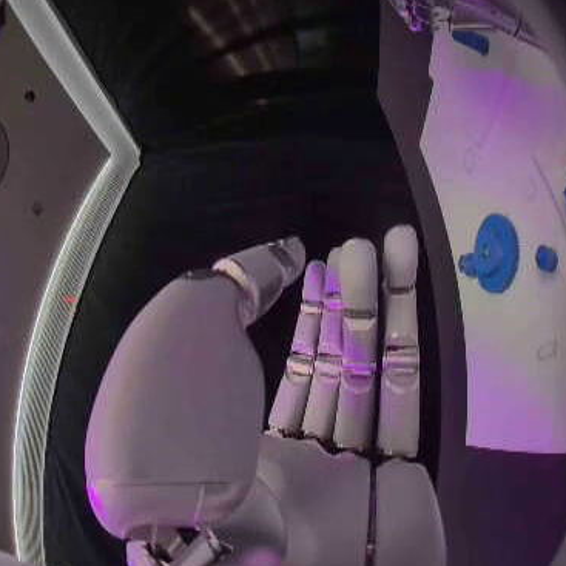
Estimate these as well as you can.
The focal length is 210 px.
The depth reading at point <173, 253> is 754 mm.
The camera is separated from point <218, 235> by 730 mm.
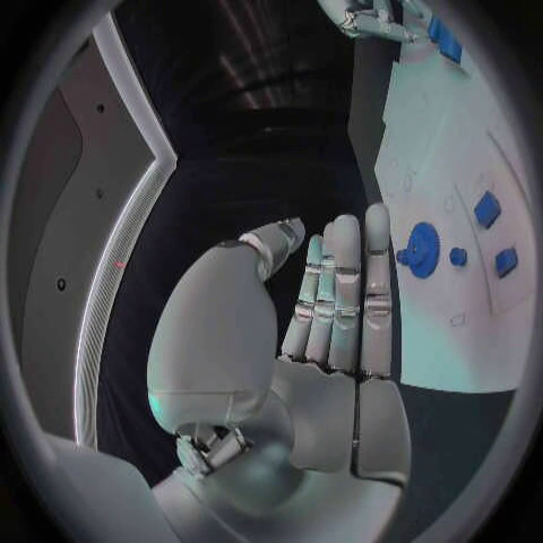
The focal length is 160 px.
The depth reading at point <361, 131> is 359 mm.
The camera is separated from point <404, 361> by 181 mm.
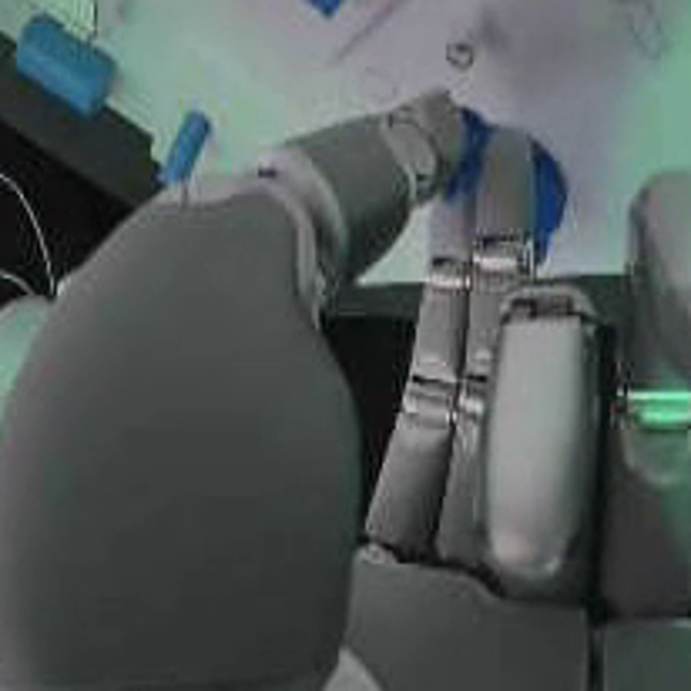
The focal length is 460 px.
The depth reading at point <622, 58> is 110 mm.
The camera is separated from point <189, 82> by 230 mm.
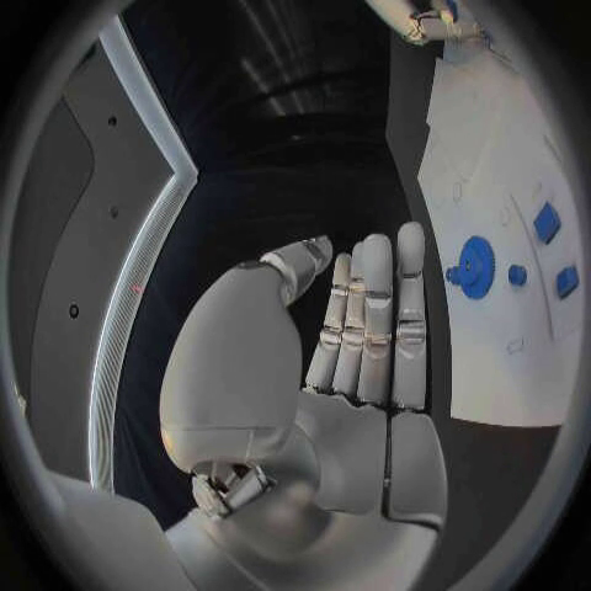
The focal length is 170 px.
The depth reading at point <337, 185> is 708 mm.
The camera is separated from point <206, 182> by 1045 mm.
